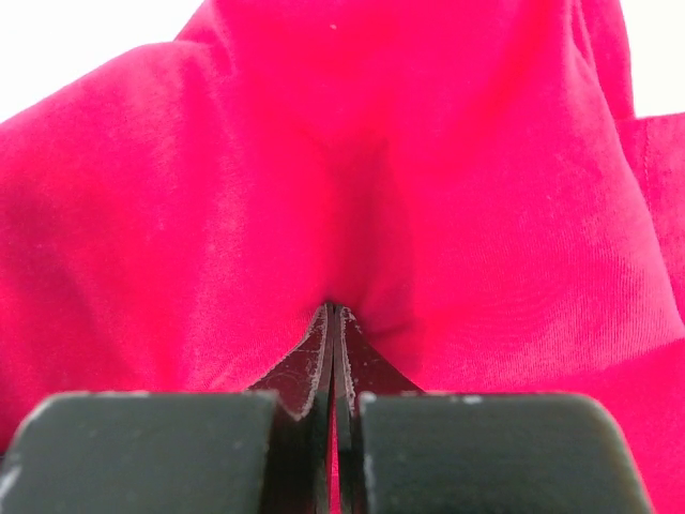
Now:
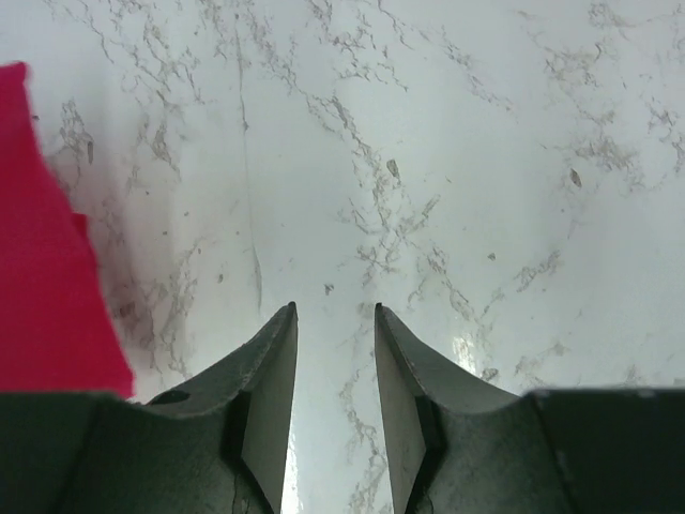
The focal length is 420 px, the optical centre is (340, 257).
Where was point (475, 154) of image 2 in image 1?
out of view
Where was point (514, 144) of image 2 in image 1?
out of view
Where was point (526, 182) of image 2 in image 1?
out of view
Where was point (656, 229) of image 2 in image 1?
out of view
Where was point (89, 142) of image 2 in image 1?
out of view
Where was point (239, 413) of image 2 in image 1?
on the gripper
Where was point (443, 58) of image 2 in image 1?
out of view
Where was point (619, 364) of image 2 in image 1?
out of view
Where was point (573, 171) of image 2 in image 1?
out of view
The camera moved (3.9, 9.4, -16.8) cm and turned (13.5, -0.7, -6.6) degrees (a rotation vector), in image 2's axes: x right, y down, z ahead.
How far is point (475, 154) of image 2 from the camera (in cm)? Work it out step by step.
In image 1: out of view, so can't triangulate
Depth ≈ 30.4 cm
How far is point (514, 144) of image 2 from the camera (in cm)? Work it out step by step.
In image 1: out of view, so can't triangulate
Depth ≈ 30.1 cm
